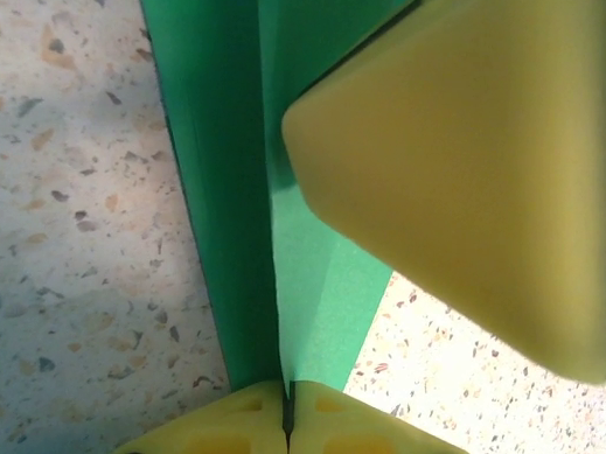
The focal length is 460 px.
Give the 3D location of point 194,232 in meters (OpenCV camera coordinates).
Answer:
(-0.019, 0.001, 0.080)

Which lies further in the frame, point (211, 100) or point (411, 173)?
point (211, 100)

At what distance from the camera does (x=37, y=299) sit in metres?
0.066

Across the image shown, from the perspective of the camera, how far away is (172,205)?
0.255 ft

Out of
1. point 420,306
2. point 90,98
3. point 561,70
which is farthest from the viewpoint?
point 420,306

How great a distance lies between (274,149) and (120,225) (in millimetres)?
28

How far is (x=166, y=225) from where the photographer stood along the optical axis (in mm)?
78

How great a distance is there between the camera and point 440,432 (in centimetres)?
13.2

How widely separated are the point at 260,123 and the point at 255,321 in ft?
0.123

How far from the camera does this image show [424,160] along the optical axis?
0.133 ft

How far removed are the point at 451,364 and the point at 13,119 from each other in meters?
0.121

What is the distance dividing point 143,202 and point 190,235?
0.010 metres

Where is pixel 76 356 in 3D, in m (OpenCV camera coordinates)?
(-0.036, 0.021, 0.070)

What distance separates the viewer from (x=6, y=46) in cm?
6.2

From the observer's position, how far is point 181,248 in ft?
0.261

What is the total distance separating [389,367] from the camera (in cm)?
11.5

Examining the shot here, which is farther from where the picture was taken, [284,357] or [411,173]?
[284,357]

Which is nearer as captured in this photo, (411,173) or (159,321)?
(411,173)

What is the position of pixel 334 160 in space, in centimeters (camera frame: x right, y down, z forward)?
(0.4, -0.8, 5.2)

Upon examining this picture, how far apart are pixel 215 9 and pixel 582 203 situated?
64 millimetres

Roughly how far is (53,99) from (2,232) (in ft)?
0.068

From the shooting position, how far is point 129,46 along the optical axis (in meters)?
0.071

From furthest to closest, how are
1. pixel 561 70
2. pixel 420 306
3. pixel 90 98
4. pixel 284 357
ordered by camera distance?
pixel 420 306 > pixel 284 357 > pixel 90 98 > pixel 561 70
